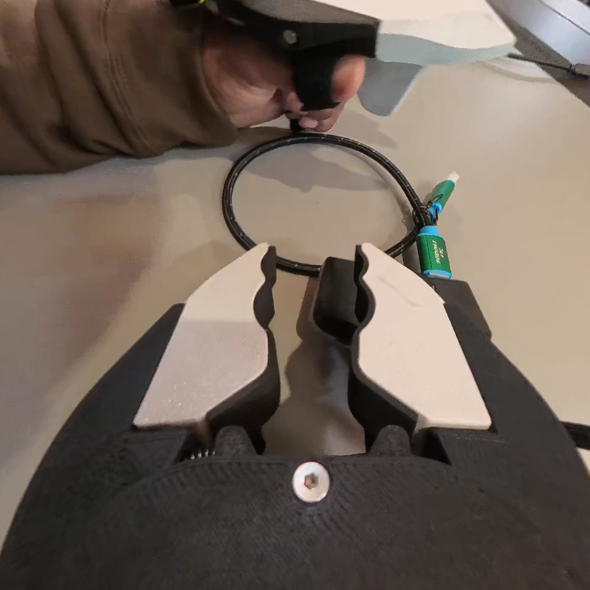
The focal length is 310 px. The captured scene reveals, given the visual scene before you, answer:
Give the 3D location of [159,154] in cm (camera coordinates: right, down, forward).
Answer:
(-9.6, -10.3, 22.2)

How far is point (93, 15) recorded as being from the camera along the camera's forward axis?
164 mm

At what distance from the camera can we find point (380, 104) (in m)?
0.156

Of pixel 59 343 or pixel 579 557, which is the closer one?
pixel 579 557

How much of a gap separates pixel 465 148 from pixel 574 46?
0.271 m

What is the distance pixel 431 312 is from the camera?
8.8 cm

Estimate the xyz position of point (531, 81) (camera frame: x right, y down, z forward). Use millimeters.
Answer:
(250, -227, 288)

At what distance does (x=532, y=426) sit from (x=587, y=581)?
23mm

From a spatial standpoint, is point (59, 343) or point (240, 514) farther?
point (59, 343)

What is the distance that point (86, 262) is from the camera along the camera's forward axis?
19.2 centimetres

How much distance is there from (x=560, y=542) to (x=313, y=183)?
21.4 centimetres

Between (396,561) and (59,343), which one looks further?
(59,343)

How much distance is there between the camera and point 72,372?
168 millimetres

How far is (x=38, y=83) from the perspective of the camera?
180 millimetres

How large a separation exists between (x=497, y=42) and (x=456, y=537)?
0.522ft

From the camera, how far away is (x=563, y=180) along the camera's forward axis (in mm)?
230

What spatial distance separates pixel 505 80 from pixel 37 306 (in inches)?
17.21

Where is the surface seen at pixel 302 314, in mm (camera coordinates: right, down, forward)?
(5, 10, 182)

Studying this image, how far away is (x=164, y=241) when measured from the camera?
0.199 meters

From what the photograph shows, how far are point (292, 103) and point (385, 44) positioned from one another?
9.2 cm

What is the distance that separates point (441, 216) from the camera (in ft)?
0.698
